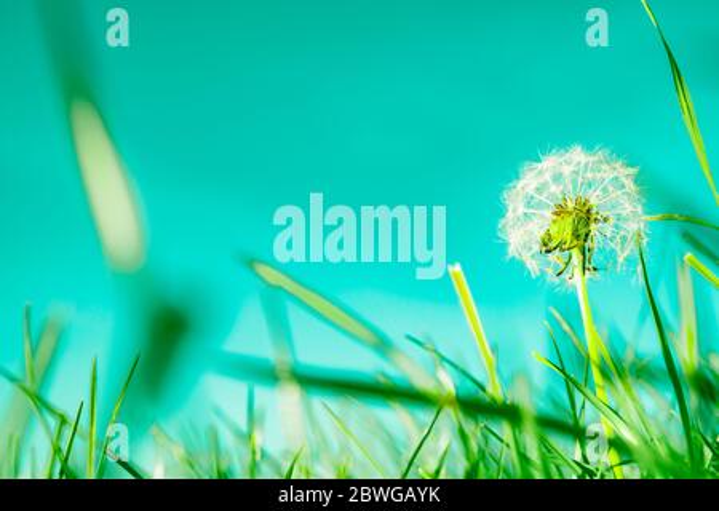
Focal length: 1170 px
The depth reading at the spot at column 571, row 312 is 41.8cm.
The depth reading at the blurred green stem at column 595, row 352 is 35.4cm.
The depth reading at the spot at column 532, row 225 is 39.9cm.
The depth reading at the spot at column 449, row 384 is 39.9cm.
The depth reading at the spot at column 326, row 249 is 43.6cm.
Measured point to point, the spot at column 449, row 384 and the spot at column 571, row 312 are 5.4cm apart.
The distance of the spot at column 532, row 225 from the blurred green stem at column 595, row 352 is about 6.1cm.
